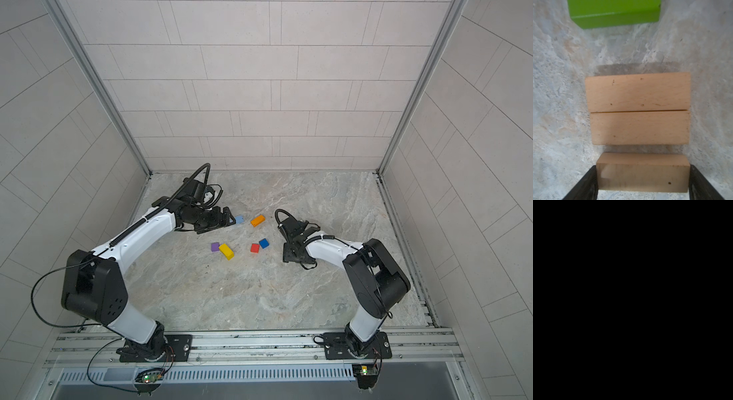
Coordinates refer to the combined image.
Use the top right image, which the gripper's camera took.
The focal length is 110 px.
<question>So is the green brick @ 613,13 closer to the fingertips, or the tan bar @ 643,171?</question>
<answer>The tan bar</answer>
